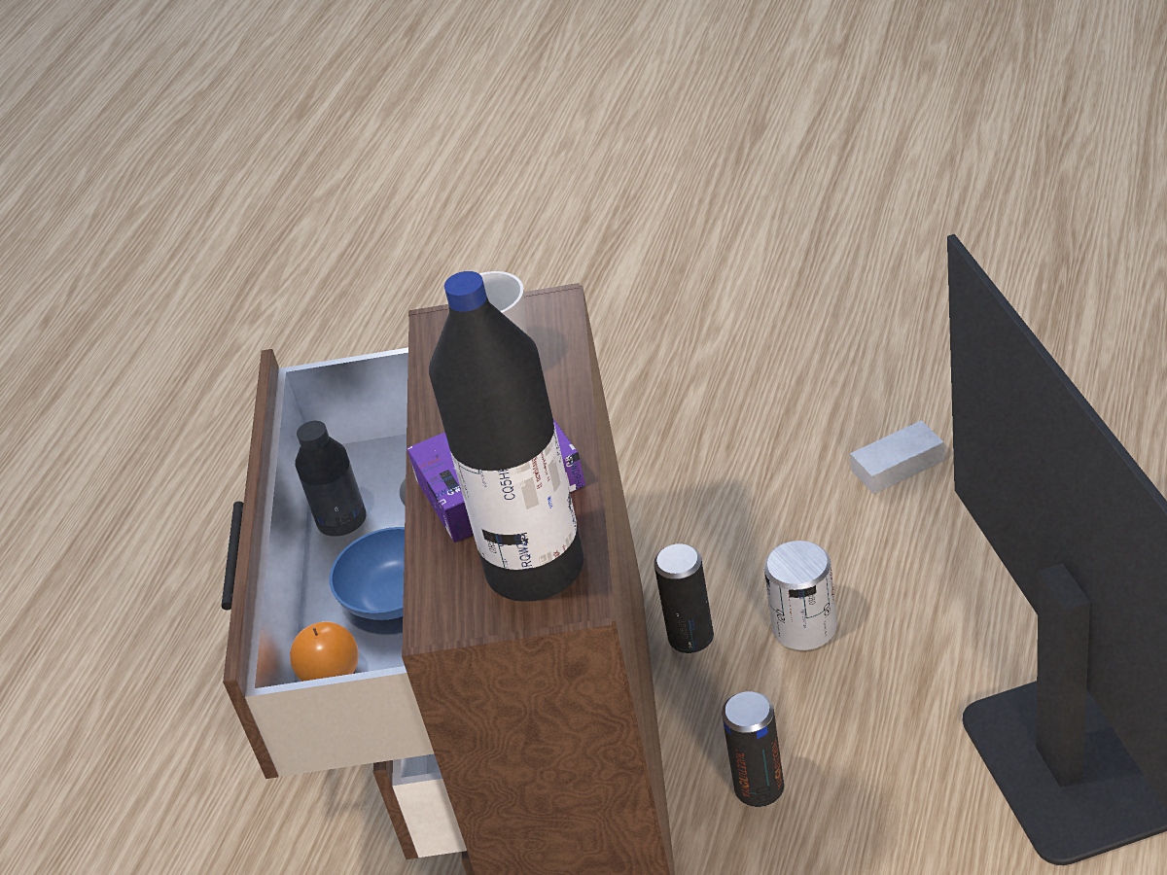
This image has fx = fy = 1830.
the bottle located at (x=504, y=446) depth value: 145 cm
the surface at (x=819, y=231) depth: 265 cm
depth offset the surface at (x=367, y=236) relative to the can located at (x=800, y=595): 82 cm
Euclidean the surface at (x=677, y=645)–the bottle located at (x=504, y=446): 70 cm
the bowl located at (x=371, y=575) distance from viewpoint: 182 cm
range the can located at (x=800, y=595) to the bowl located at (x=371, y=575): 49 cm
